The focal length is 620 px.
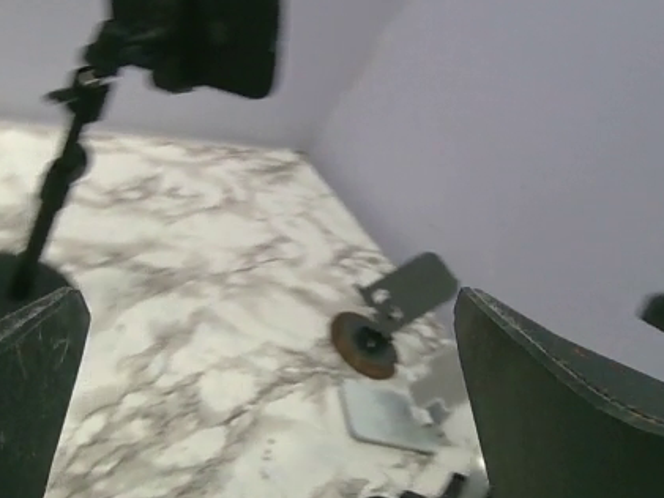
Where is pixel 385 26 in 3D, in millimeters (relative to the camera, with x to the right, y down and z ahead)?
(80, -336, 924)

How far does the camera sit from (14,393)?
0.109 metres

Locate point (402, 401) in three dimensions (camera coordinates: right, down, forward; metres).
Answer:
(0.076, 0.164, 0.681)

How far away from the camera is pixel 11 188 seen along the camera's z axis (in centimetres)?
59.3

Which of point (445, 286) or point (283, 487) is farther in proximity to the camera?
point (445, 286)

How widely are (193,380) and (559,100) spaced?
1.825ft

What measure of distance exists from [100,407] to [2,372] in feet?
1.325

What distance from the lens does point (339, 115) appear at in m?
1.002

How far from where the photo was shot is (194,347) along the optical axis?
0.576m

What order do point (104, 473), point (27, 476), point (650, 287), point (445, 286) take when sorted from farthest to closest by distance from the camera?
1. point (650, 287)
2. point (445, 286)
3. point (104, 473)
4. point (27, 476)

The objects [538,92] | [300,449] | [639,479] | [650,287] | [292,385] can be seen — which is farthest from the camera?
[538,92]

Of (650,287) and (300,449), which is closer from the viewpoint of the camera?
(300,449)

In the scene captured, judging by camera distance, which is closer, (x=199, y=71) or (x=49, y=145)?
(x=199, y=71)

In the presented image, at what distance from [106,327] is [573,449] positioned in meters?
0.504

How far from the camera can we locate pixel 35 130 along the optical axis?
67.8cm

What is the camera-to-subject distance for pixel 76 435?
0.449m

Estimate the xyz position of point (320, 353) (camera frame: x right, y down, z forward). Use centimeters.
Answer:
(-1.3, 11.3, 67.3)

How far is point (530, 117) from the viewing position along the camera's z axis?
0.802 m

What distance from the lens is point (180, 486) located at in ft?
1.531

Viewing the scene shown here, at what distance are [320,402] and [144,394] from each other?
0.184m

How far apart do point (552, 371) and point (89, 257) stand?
55.6 centimetres

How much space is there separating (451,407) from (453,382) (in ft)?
0.082

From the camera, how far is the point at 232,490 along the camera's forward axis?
49.0cm
